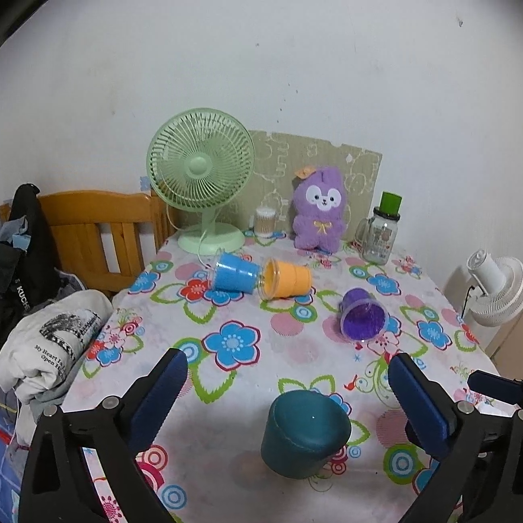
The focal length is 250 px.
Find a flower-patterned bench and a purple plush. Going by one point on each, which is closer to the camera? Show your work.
Flower-patterned bench: pixel (243, 362), depth ≈ 32.4 cm
Purple plush: pixel (320, 209), depth ≈ 59.6 cm
Comparison: 32.4 < 59.6
Closer to the camera: flower-patterned bench
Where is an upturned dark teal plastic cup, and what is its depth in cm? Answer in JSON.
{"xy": [304, 435], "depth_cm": 14.8}
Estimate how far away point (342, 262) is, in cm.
61.4
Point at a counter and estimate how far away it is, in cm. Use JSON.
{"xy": [268, 374], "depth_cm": 31.3}
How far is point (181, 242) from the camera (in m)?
0.577
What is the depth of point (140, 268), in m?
0.721
